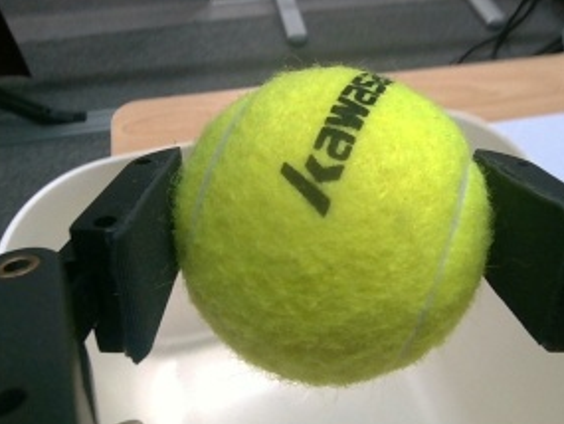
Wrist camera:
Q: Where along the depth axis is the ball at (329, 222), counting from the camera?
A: I'd estimate 0.077m.
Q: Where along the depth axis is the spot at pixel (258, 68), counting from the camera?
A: I'd estimate 1.446m.
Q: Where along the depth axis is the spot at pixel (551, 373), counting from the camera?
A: I'd estimate 0.162m.
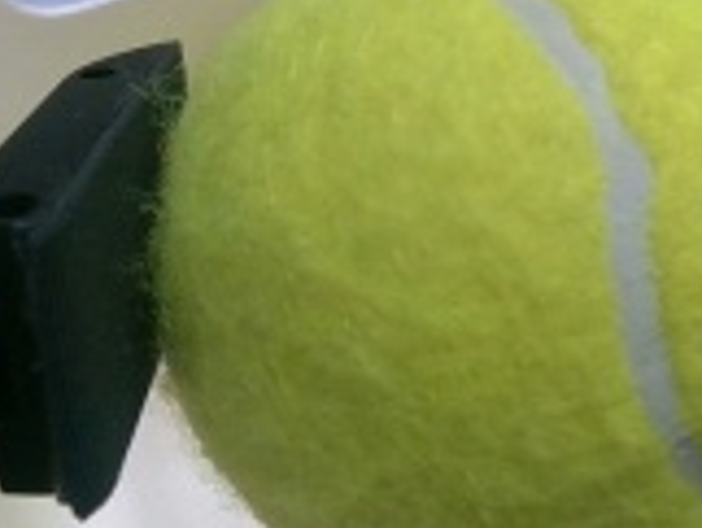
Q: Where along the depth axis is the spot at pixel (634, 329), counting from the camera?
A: I'd estimate 0.072m.
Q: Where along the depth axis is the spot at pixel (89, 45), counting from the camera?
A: I'd estimate 0.194m.
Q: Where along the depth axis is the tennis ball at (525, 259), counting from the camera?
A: I'd estimate 0.072m.
